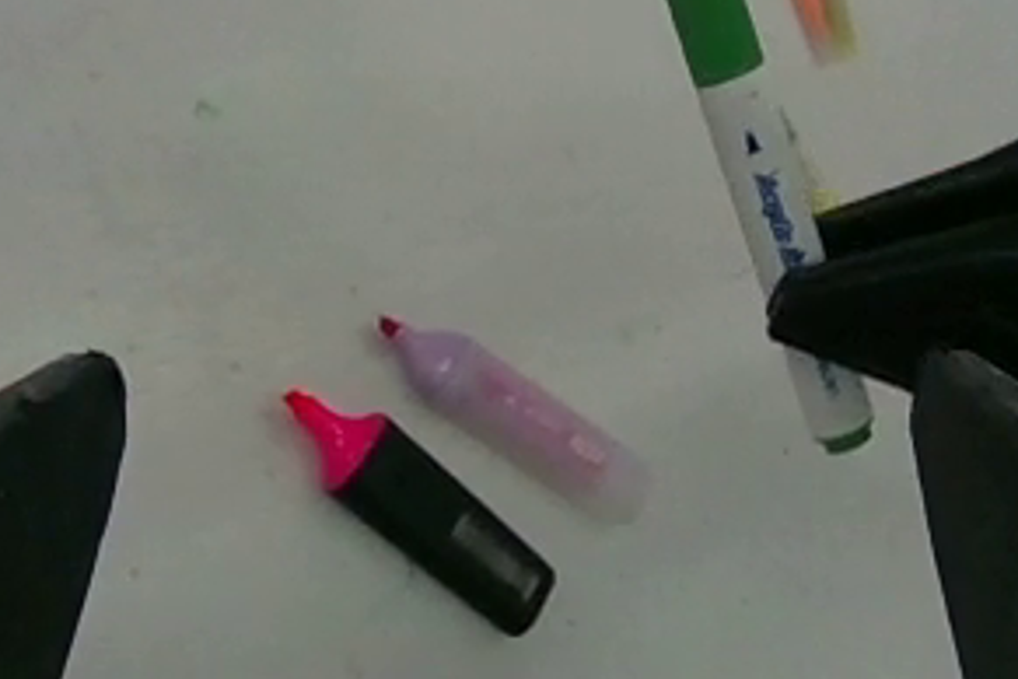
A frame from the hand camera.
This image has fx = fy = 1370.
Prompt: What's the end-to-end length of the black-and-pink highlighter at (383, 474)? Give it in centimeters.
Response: 10 centimeters

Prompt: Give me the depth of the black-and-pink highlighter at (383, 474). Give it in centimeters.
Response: 38 centimeters

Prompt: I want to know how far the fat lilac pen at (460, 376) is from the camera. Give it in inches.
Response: 16 inches

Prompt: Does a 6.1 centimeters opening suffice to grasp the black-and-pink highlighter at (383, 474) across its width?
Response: Yes

